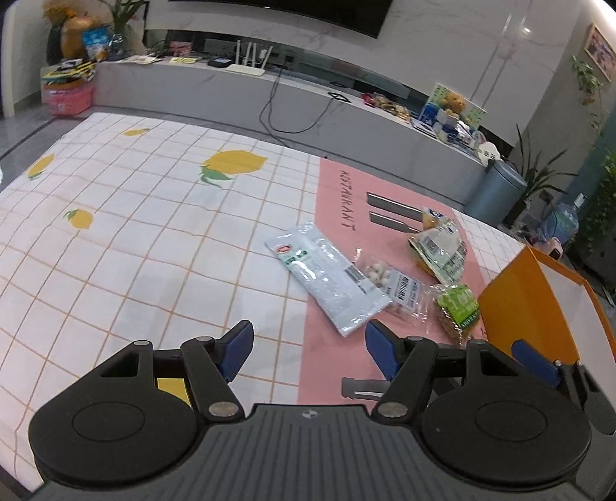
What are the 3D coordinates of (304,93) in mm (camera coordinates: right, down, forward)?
(-27, -772, 1204)

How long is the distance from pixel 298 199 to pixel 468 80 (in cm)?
156.7

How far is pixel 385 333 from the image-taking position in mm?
119

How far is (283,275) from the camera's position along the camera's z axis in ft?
0.93

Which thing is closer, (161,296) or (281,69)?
(161,296)

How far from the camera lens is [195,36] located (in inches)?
47.19

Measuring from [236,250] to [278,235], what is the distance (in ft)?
0.17

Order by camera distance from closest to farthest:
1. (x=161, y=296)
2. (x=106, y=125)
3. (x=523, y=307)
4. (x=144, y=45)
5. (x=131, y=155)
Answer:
1. (x=161, y=296)
2. (x=523, y=307)
3. (x=131, y=155)
4. (x=106, y=125)
5. (x=144, y=45)

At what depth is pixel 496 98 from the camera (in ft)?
4.13

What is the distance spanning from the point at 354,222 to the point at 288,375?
23.0 cm

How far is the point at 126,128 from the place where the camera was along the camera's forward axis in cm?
39.5

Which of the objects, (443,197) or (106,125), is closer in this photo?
(106,125)

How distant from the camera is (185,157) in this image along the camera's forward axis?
1.228 feet

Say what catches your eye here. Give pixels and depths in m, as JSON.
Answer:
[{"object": "grey-blue bin", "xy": [496, 189], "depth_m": 1.265}, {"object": "worktop", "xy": [146, 247], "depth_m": 0.257}]

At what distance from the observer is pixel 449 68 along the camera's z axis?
3.959ft

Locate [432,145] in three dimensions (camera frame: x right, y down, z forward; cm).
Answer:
(63.5, -58.0, 131.7)

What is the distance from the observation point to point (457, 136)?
133.1cm

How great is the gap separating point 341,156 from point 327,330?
1316 mm
